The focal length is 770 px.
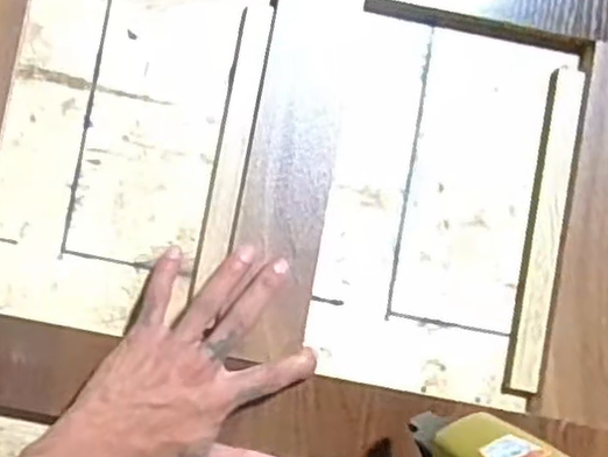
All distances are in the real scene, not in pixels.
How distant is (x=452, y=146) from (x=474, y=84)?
5.0 cm

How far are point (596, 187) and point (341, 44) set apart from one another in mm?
209

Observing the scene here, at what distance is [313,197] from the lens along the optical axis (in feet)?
1.788

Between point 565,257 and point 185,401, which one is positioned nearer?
point 185,401

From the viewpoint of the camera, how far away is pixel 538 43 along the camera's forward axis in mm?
606

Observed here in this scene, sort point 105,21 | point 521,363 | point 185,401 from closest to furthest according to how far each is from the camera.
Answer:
point 185,401, point 105,21, point 521,363

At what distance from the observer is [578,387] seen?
58.2cm

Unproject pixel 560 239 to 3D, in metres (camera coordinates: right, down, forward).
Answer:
(0.178, 0.007, 0.593)

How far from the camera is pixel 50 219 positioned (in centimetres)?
51.6

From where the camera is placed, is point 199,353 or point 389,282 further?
point 389,282

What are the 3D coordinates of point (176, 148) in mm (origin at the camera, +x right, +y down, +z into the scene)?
(-92, -57, 540)

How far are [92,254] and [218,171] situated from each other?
107 mm

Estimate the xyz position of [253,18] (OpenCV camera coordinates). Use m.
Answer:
(-0.038, -0.151, 0.550)

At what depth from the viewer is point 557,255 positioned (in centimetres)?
59.1

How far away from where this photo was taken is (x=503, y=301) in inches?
23.22

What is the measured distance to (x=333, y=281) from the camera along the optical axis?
0.564m

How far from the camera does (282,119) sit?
54.6cm

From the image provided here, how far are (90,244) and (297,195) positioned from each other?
0.150m

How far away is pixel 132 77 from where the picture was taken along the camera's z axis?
53.6 cm

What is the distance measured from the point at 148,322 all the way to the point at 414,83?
262 mm

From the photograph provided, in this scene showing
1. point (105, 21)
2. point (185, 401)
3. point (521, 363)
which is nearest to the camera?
point (185, 401)

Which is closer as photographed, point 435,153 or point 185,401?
point 185,401

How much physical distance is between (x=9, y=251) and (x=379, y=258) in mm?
263
